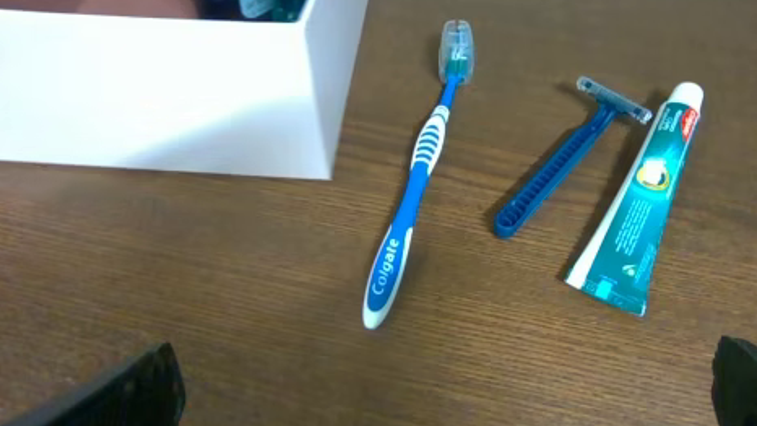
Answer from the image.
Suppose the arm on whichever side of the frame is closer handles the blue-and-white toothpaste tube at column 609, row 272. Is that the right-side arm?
yes

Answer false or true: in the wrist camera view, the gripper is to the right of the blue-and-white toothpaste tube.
false

